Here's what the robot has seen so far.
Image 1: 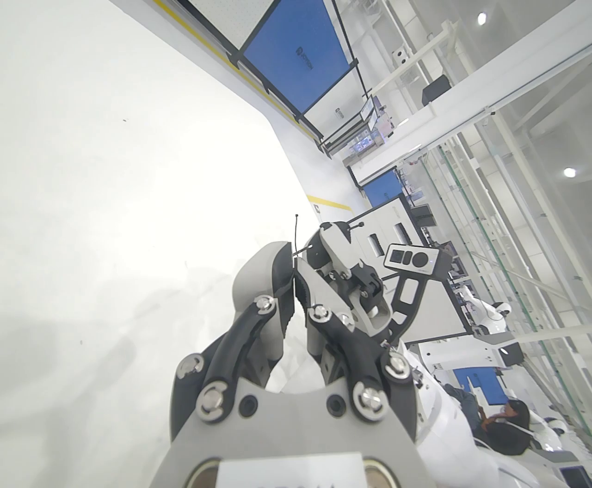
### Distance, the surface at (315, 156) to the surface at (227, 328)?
Around 2982 millimeters.

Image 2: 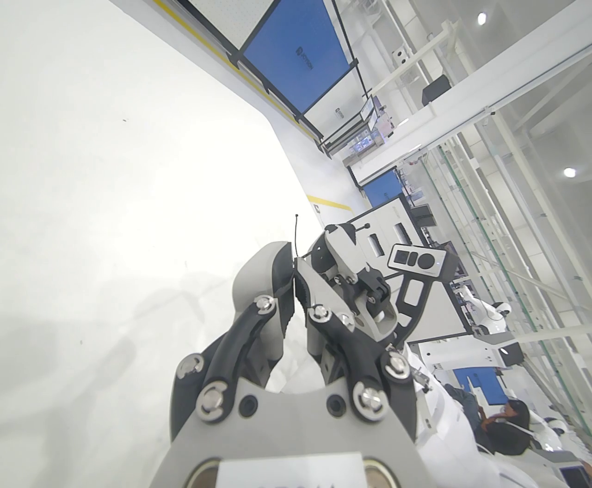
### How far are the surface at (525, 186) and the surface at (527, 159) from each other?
Around 438 millimeters.

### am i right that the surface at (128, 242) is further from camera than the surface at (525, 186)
No.

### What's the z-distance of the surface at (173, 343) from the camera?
Around 181 millimeters.

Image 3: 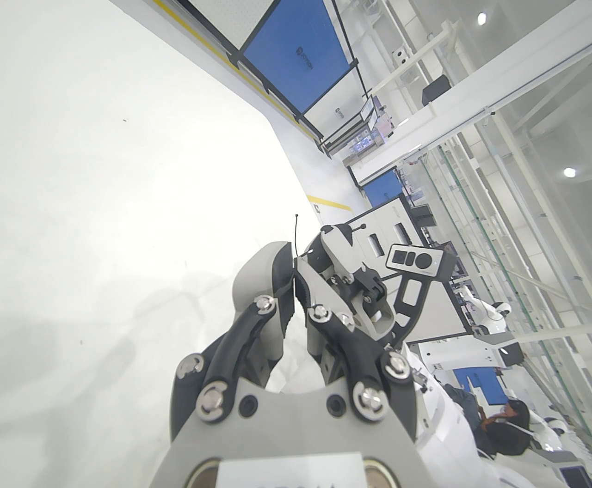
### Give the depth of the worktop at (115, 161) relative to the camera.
Around 206 millimeters.

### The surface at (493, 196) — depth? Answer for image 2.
Around 3788 millimeters.

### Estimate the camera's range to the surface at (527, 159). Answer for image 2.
Around 3327 millimeters.

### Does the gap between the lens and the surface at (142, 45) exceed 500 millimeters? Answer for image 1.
No.

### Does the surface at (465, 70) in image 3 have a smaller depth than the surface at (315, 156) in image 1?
No.

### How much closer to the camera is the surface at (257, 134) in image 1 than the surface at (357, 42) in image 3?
3536 millimeters.

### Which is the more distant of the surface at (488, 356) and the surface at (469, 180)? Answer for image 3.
The surface at (469, 180).

